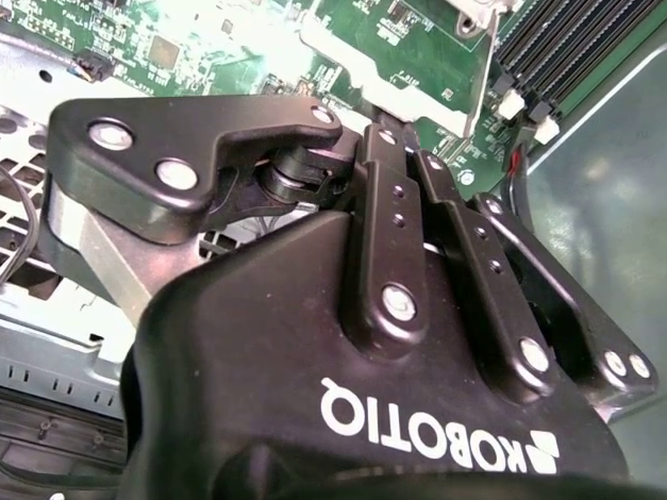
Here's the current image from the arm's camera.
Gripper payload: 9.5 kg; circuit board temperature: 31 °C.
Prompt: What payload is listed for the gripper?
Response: The gripper's listed payload is 9.5 kg.

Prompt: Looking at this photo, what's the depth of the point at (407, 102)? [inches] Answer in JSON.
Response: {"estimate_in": 5.5}

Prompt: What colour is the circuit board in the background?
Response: The circuit board is green.

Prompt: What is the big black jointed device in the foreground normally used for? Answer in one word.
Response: Gripping

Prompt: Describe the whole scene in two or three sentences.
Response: A black robotic gripper with white lettering fills the foreground, its jointed fingers reaching over the inside of an opened electronic device. Behind it are a green circuit board, long dark slots and a metal chassis with holes in it.

